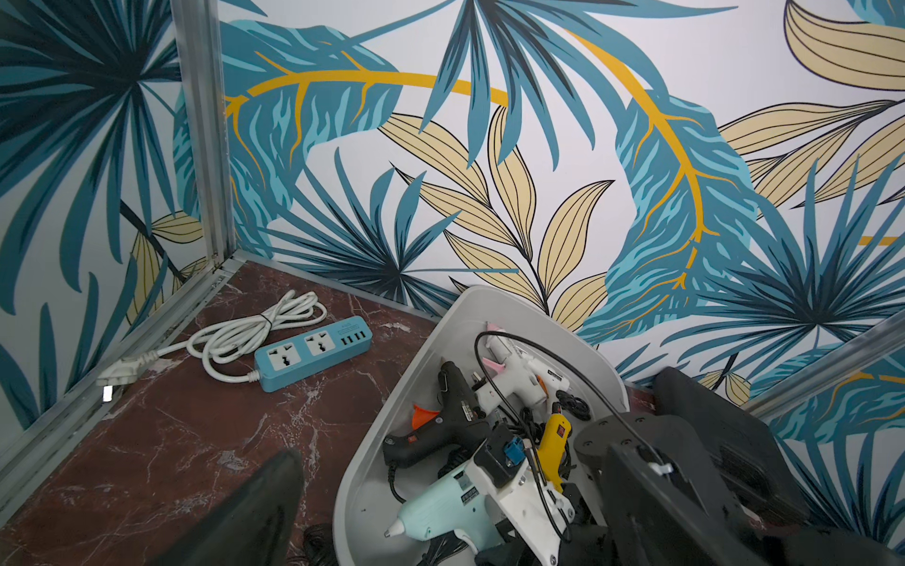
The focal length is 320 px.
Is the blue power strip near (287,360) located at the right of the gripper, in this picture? no
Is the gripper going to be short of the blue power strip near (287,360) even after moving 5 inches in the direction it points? yes
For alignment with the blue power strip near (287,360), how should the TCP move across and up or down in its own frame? 8.7 inches left, then 7.7 inches down
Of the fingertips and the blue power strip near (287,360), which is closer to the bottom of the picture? the fingertips
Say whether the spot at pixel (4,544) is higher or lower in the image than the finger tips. lower
